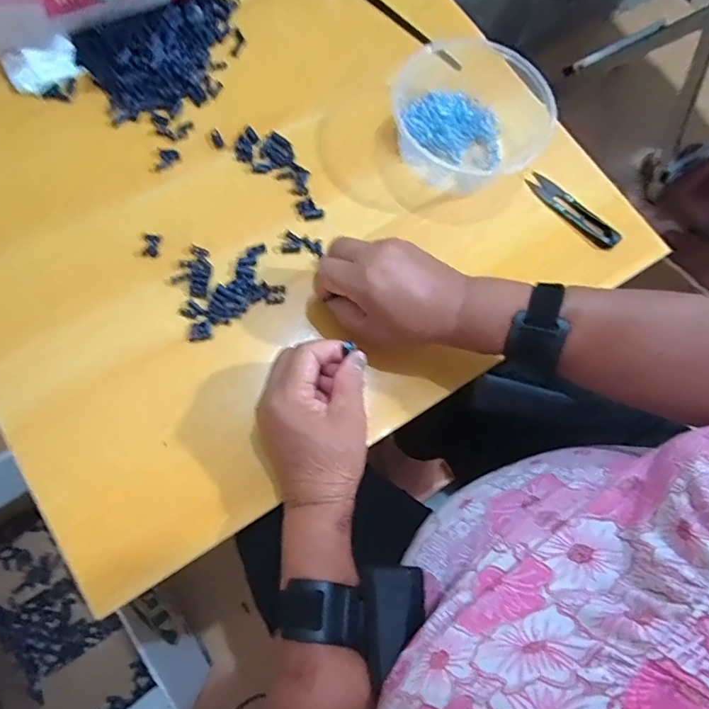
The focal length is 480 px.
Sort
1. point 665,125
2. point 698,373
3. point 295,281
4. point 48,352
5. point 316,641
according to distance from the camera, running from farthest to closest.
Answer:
1. point 665,125
2. point 295,281
3. point 48,352
4. point 698,373
5. point 316,641

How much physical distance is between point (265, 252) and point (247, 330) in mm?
76

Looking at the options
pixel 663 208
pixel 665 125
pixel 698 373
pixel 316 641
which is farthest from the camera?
pixel 665 125

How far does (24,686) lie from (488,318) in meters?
0.87

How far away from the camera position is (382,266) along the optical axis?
0.36 m

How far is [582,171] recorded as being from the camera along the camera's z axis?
0.52m

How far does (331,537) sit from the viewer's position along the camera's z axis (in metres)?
0.31

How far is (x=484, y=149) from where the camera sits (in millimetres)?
510

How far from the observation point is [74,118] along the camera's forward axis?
452mm

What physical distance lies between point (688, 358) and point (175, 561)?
370mm

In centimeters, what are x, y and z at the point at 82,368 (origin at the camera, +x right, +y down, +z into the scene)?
(-22.0, 1.3, 36.8)

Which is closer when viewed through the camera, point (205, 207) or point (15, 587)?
point (205, 207)

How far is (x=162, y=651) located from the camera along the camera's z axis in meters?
0.54

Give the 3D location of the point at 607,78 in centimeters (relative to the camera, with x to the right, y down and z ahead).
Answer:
(59.5, -65.1, 130.2)

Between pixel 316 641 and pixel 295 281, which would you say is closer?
pixel 316 641

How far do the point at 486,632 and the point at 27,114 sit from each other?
0.56 meters

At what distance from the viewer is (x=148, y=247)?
16.64 inches

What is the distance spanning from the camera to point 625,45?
1.23 metres

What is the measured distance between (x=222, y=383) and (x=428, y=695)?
0.879 ft

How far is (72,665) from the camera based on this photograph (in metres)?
0.69

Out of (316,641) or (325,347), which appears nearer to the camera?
(316,641)

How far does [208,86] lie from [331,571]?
462mm

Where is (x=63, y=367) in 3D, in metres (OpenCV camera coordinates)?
(-0.233, 0.012, 0.363)
